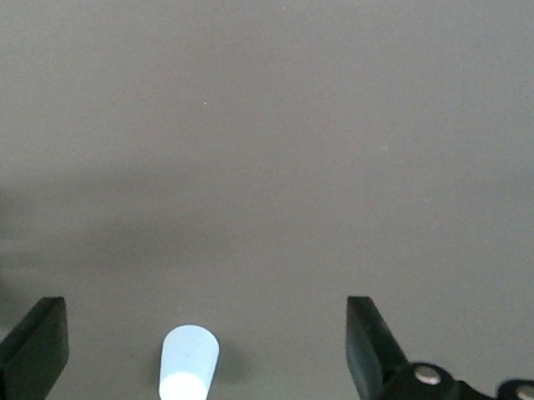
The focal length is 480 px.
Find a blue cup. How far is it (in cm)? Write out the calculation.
Pixel: (188, 368)
Edge pixels: (160, 367), (214, 371)
Span in pixels = √((214 − 160)² + (371 − 367)²) = 54 px
Physical span ≈ 6.7 cm
Distance = focal length × physical span / span in pixels = 480 × 6.7 / 54 = 59.6 cm
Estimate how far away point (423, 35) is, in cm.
53.8
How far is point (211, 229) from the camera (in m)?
0.60
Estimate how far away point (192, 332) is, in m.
0.62
